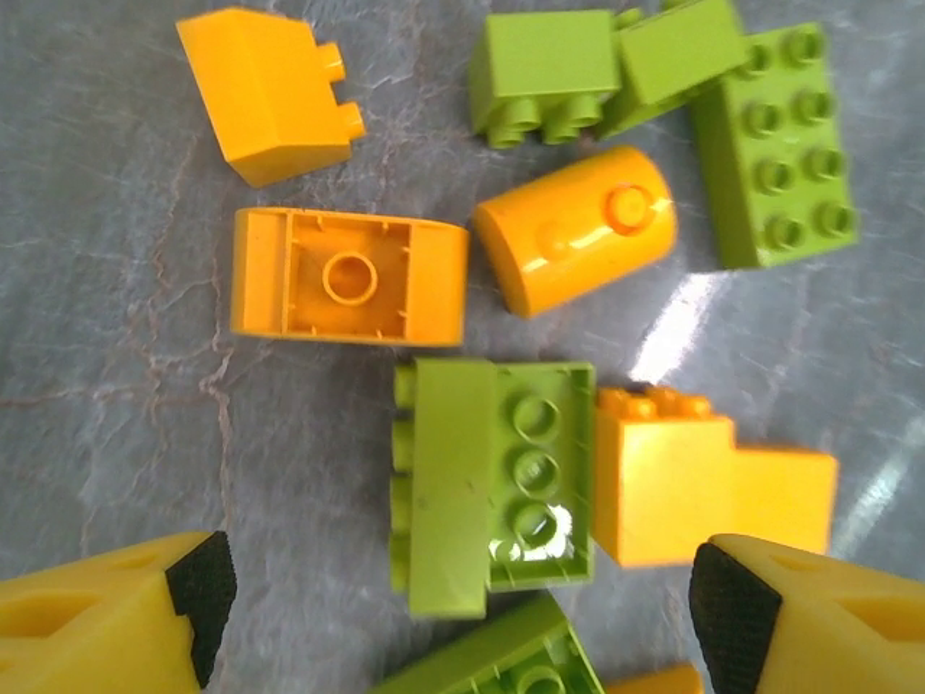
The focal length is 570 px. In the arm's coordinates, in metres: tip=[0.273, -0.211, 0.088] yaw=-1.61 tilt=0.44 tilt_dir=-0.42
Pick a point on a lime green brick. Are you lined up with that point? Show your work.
Lime green brick: at (544, 71)
Going straight down, the gripper lands at: (432, 486)
Offset right in the image ≈ 0.028 m
Offset up in the image ≈ 0.099 m
Image right, in the arm's axes = (cos(yaw), sin(yaw)) = (cos(-1.61), sin(-1.61)) = (-0.039, -0.999)
Image up, in the arm's axes = (-sin(yaw), cos(yaw)) = (0.999, -0.039)
Move = offset right × image right + offset up × image up = 0.028 × (-0.039, -0.999) + 0.099 × (0.999, -0.039) = (0.098, -0.032) m
Target = tip + move = (0.273, -0.211) + (0.098, -0.032) = (0.371, -0.243) m
Distance to move = √(0.098² + (-0.032)²) = 0.103 m
Lined up (within 0.02 m)? 0.103 ≥ 0.02, so no
